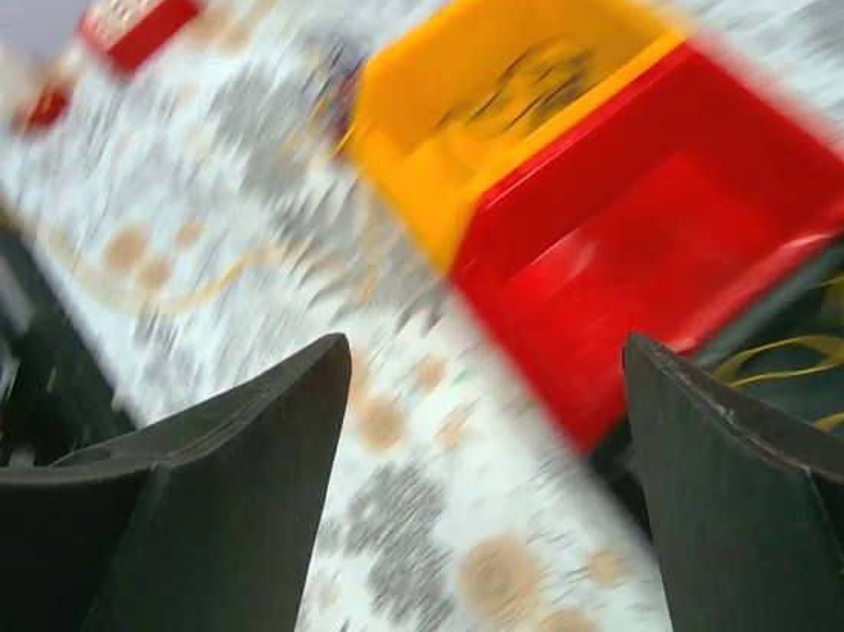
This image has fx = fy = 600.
By how much should the gripper move forward to bring its tips level with the yellow bin at x=461, y=100? About 26.4 centimeters
If the gripper were to line up with the yellow bin at x=461, y=100, would it shift left or right? Left
